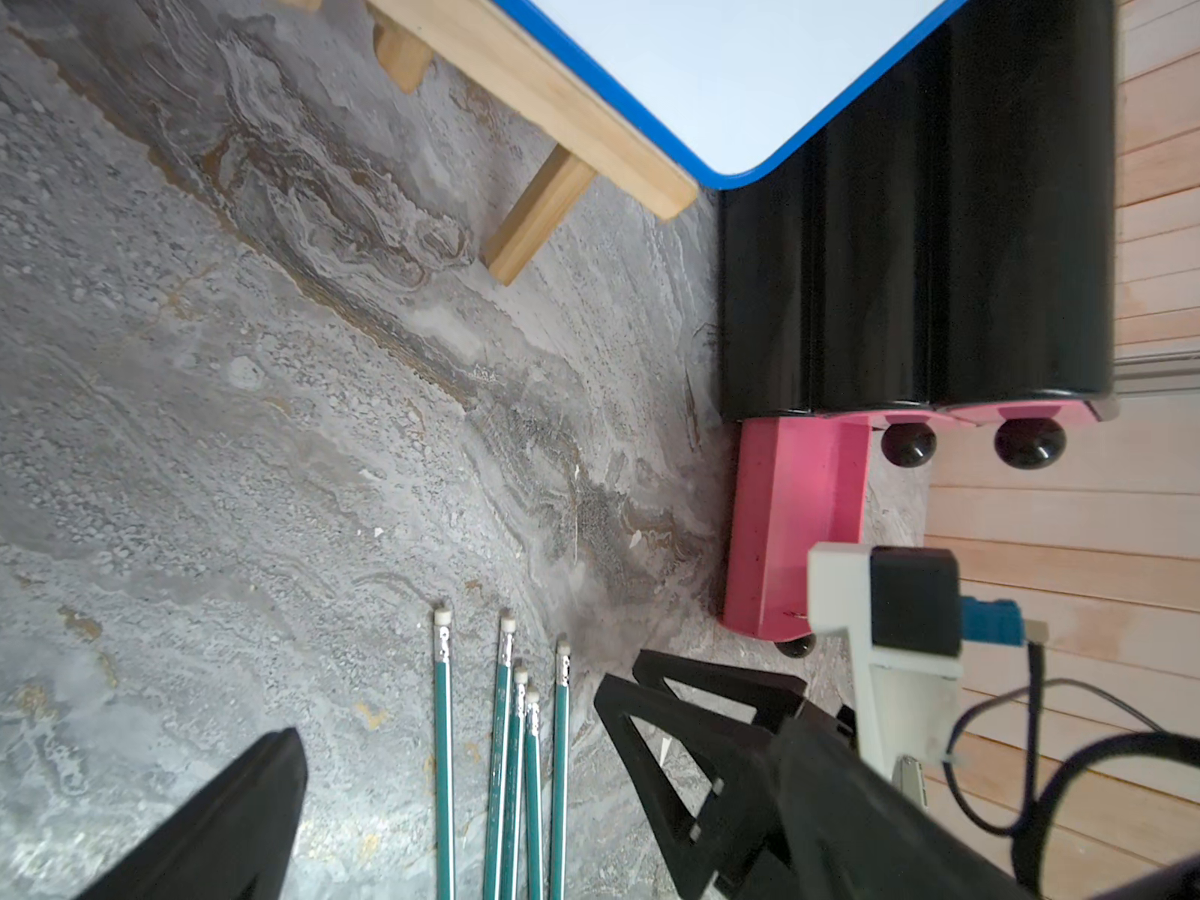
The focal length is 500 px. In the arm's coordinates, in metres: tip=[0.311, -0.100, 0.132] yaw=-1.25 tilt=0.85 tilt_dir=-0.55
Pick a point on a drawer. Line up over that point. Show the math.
Drawer: at (925, 235)
Spot straight below the gripper: (329, 616)
Offset right in the picture ≈ 0.259 m
Offset up in the picture ≈ 0.166 m
Picture right, in the arm's axes = (cos(yaw), sin(yaw)) = (cos(-1.25), sin(-1.25)) = (0.315, -0.949)
Picture up, in the arm's axes = (-sin(yaw), cos(yaw)) = (0.949, 0.315)
Move = offset right * picture right + offset up * picture up = 0.259 * (0.315, -0.949) + 0.166 * (0.949, 0.315) = (0.239, -0.194) m
Goal = tip + move = (0.311, -0.100) + (0.239, -0.194) = (0.550, -0.294) m
Distance to move = sqrt(0.239^2 + (-0.194)^2) = 0.308 m
Lined up to begin with (within 0.02 m)? 0.308 >= 0.02, so no
